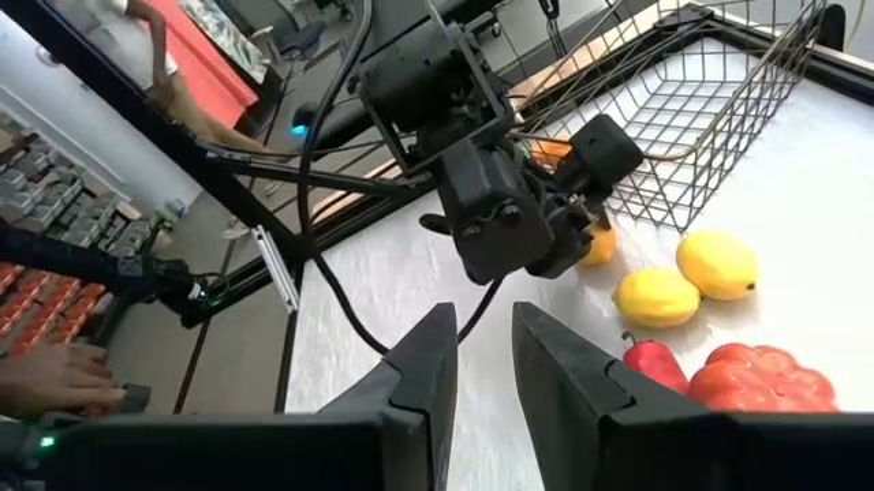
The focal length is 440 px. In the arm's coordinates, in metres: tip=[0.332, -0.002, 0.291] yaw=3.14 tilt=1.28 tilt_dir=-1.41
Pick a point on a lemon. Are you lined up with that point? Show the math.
Lemon: at (717, 263)
Going straight down, the gripper lands: below the image
Offset right in the image ≈ 0.110 m
Offset up in the image ≈ 0.191 m
Image right, in the arm's axes = (cos(yaw), sin(yaw)) = (cos(3.14), sin(3.14)) = (-1.000, 0.002)
Image up, in the arm's axes = (-sin(yaw), cos(yaw)) = (-0.002, -1.000)
Move = offset right × image right + offset up × image up = 0.110 × (-1.000, 0.002) + 0.191 × (-0.002, -1.000) = (-0.110, -0.191) m
New position = tip + move = (0.332, -0.002) + (-0.110, -0.191) = (0.222, -0.193) m
Distance to move = √((-0.110)² + (-0.191)²) = 0.220 m
Lined up (within 0.02 m)? 0.220 ≥ 0.02, so no
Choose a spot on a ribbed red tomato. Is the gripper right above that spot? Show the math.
Ribbed red tomato: at (751, 379)
Going straight down, the gripper lands: below the image
Offset right in the image ≈ 0.084 m
Offset up in the image ≈ 0.085 m
Image right, in the arm's axes = (cos(yaw), sin(yaw)) = (cos(3.14), sin(3.14)) = (-1.000, 0.002)
Image up, in the arm's axes = (-sin(yaw), cos(yaw)) = (-0.002, -1.000)
Move = offset right × image right + offset up × image up = 0.084 × (-1.000, 0.002) + 0.085 × (-0.002, -1.000) = (-0.084, -0.085) m
New position = tip + move = (0.332, -0.002) + (-0.084, -0.085) = (0.248, -0.087) m
Distance to move = √((-0.084)² + (-0.085)²) = 0.120 m
Lined up (within 0.02 m)? 0.120 ≥ 0.02, so no
